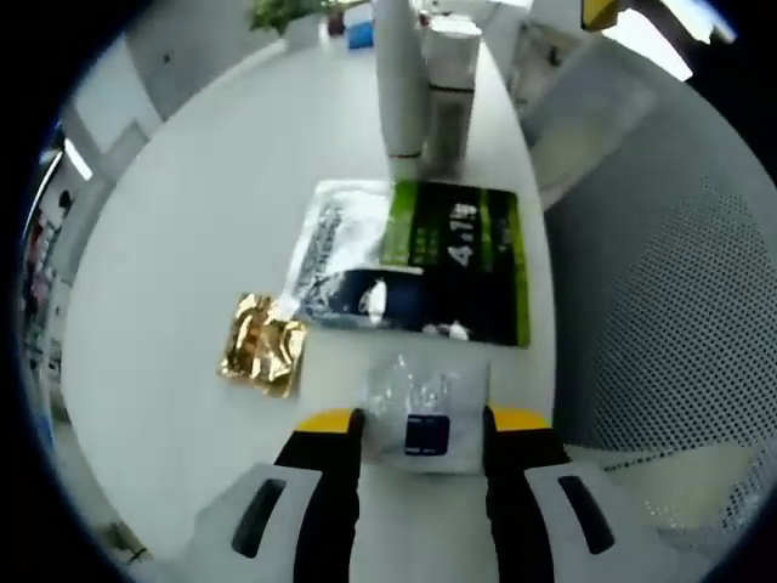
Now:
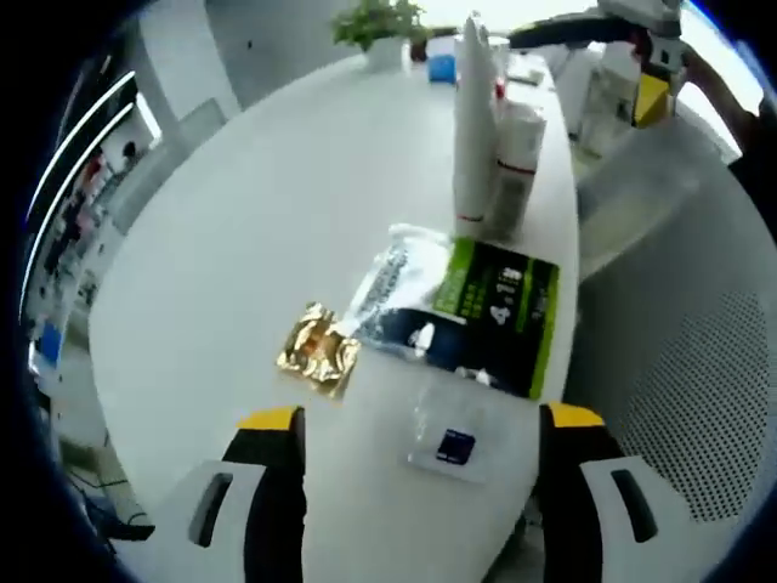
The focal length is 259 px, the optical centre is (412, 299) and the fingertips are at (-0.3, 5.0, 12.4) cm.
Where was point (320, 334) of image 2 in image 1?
[260, 327]
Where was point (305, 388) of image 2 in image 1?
[256, 394]
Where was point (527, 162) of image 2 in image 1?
[463, 80]
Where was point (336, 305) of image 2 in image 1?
[272, 290]
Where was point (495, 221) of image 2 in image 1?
[436, 156]
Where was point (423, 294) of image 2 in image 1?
[366, 250]
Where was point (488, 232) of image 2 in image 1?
[430, 169]
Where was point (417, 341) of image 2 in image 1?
[369, 306]
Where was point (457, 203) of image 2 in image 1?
[389, 145]
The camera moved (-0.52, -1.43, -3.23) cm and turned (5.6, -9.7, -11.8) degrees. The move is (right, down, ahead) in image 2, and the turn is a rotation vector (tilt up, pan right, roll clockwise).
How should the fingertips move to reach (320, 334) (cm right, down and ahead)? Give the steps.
Match in image 1: (260, 327)
Lens distortion: too large to triangulate
Estimated depth ≈ 19.6 cm
Right of the camera ≈ -7.3 cm
Down from the camera ≈ 2.8 cm
Offset = (right, down, depth) − fingertips = (-7.3, 2.8, 19.6) − (-0.3, 5.0, 12.4) = (-7.0, -2.2, 7.2) cm
Would closing now pinch that exact spot? no
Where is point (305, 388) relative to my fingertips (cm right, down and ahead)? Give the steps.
Match in image 1: (256, 394)
Lens distortion: too large to triangulate
Estimated depth ≈ 17.8 cm
Right of the camera ≈ -8.2 cm
Down from the camera ≈ 6.8 cm
Offset = (right, down, depth) − fingertips = (-8.2, 6.8, 17.8) − (-0.3, 5.0, 12.4) = (-7.9, 1.8, 5.4) cm
Would closing now pinch that exact spot? no
